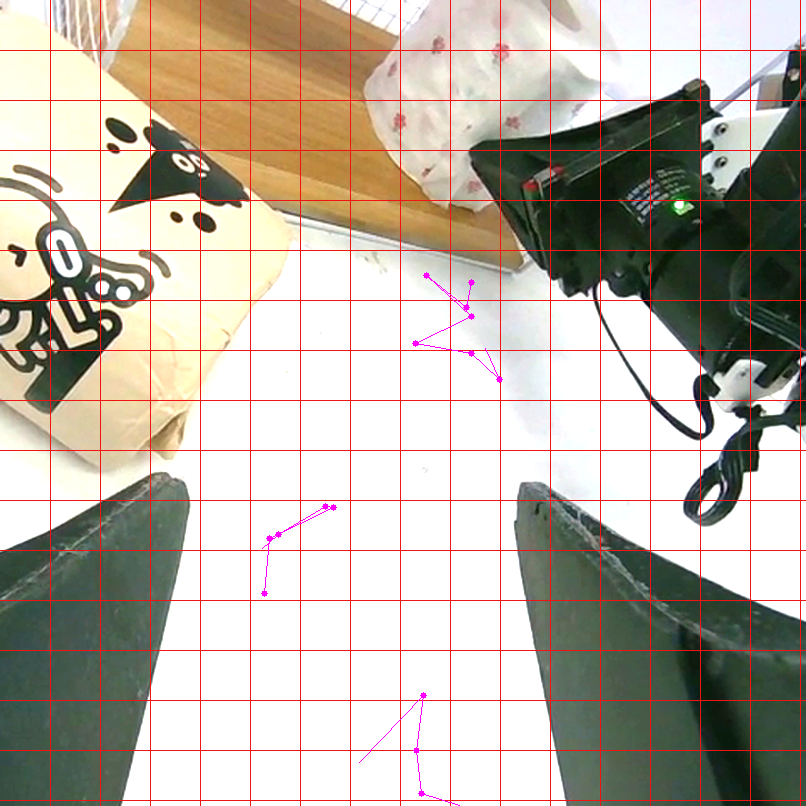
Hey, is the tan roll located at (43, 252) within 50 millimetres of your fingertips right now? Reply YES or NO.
NO
